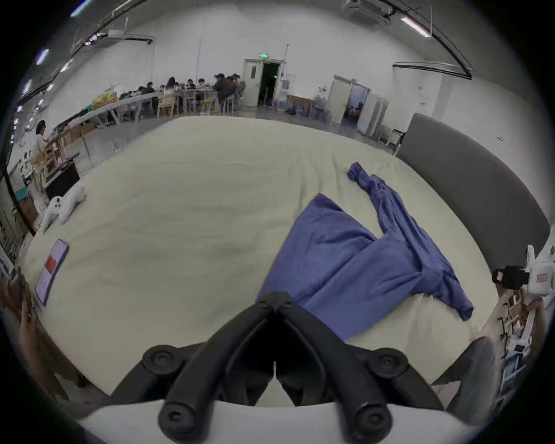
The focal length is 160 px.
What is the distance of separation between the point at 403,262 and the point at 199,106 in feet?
19.219

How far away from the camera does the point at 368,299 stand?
225mm

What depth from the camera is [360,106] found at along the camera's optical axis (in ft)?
18.886

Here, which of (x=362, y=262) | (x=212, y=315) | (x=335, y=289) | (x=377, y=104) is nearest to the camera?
(x=212, y=315)

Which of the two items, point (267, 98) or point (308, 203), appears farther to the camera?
point (267, 98)

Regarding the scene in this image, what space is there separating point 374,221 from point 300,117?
6.144m

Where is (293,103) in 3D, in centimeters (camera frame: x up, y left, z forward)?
(454.1, -60.0, 520.1)

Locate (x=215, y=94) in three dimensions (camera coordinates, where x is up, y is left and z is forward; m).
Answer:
(3.531, 1.709, 3.414)

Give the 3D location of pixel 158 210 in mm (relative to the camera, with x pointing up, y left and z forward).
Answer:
(25, 255, 292)

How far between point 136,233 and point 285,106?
6904mm

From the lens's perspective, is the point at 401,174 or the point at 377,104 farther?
the point at 377,104

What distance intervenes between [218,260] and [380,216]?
41.8cm

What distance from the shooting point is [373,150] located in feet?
3.497

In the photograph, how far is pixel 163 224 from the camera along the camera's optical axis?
0.884ft

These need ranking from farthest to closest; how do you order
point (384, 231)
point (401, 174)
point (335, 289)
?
point (401, 174) > point (384, 231) > point (335, 289)

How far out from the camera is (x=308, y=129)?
1074 mm

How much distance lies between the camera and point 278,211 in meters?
0.349

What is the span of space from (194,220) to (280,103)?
693.7 cm

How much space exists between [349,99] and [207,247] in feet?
27.611

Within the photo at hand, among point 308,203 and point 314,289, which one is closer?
point 314,289

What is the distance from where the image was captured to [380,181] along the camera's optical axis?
53.9 cm

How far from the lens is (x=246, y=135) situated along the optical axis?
2.375ft

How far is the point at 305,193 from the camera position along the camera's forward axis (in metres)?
0.416
